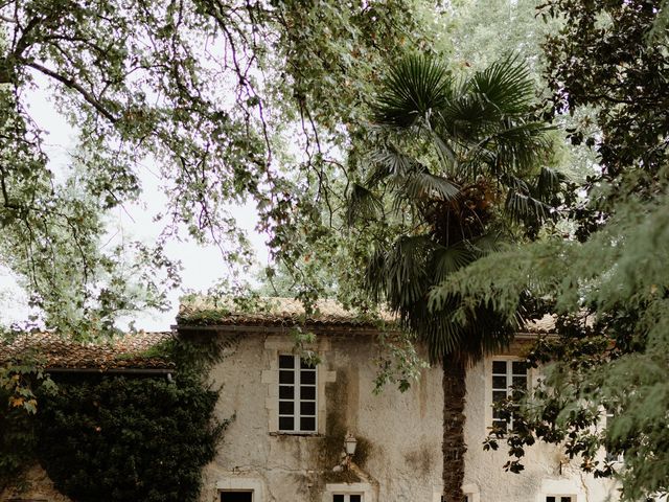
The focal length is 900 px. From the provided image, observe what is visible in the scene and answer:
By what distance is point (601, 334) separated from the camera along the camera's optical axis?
984 cm

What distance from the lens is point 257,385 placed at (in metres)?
14.7

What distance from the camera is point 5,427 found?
534 inches

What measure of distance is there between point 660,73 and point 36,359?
289 inches

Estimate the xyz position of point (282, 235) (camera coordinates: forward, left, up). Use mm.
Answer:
(8633, 498, 146)

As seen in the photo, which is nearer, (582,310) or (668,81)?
(668,81)

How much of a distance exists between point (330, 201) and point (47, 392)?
516 cm

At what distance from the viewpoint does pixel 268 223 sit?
8.89 metres

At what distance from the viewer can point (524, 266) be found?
443cm

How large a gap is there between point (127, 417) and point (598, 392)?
9803 mm

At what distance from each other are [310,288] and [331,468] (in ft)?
19.1

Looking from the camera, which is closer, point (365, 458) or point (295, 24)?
point (295, 24)

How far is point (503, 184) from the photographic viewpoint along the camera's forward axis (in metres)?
11.3

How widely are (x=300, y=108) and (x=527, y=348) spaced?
428 centimetres

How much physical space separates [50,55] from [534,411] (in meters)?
6.94

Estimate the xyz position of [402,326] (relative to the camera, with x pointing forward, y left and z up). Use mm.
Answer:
(11492, -877, -970)

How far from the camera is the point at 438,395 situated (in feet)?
49.7

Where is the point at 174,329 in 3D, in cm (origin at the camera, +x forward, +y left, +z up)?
(1430, 256, -126)

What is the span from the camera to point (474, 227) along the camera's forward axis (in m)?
11.6

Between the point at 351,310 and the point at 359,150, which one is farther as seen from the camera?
the point at 351,310

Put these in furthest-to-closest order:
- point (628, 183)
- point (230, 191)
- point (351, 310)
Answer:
point (351, 310), point (230, 191), point (628, 183)

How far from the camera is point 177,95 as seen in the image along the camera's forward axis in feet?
32.2

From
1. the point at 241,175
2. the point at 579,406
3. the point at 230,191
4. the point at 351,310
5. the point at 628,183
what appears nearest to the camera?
the point at 628,183
